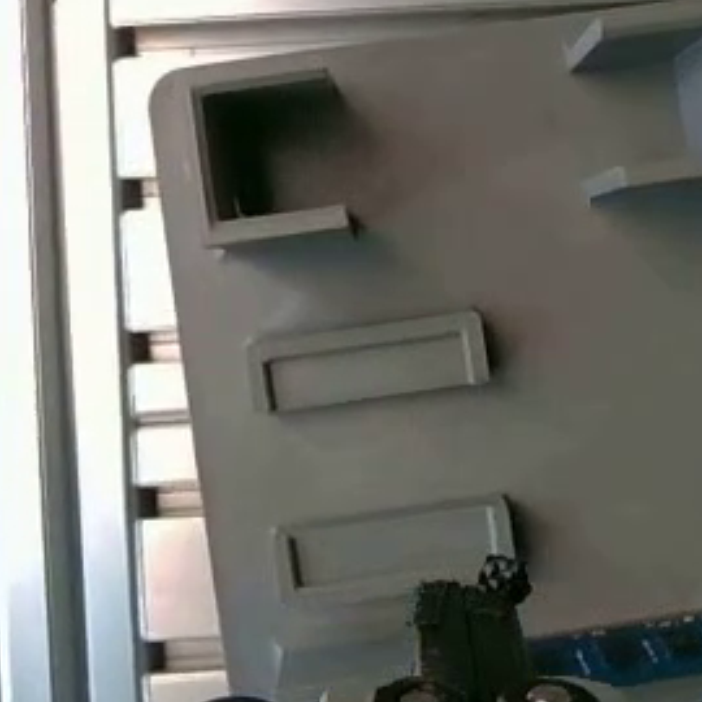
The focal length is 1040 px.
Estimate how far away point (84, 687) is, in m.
0.265
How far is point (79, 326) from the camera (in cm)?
26.6
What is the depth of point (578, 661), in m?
0.245
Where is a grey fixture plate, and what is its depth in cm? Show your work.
Position in the image: (659, 461)
Opposite edges: (571, 17), (641, 617)
Span in pixels = √((641 − 571)² + (617 − 17)²) = 604 px
Physical span ≈ 15.4 cm
Distance = focal length × physical span / span in pixels = 1040 × 15.4 / 604 = 26.5 cm
